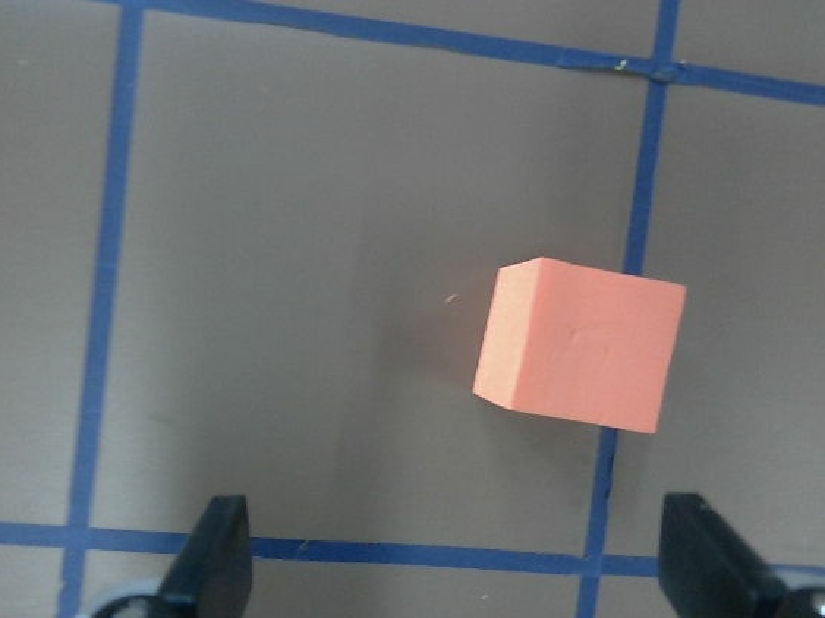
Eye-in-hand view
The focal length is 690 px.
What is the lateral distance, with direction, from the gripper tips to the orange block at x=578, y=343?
right by 5.3 centimeters

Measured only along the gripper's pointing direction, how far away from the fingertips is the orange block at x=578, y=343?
about 11.3 centimeters

